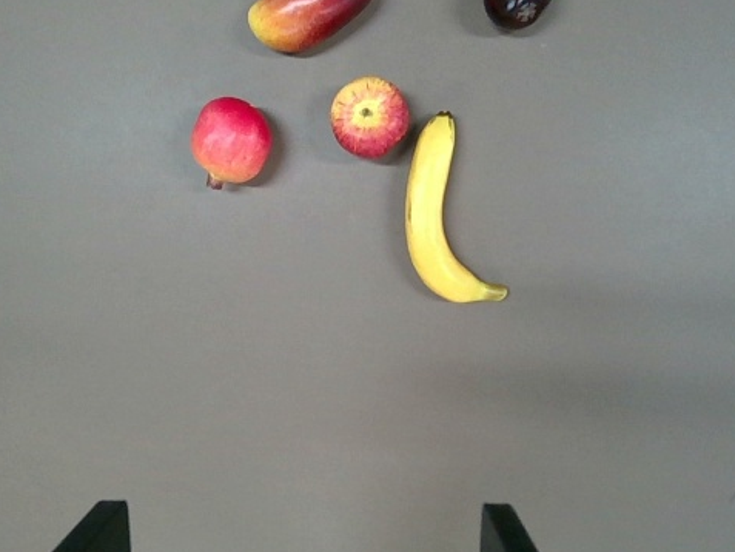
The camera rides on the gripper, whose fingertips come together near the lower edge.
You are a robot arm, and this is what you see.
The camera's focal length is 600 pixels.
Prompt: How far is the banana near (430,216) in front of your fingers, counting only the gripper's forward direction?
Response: Around 0.419 m to go.

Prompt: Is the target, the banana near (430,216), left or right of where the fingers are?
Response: Should be right.

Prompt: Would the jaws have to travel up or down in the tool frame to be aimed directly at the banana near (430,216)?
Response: It's up in the gripper's frame.

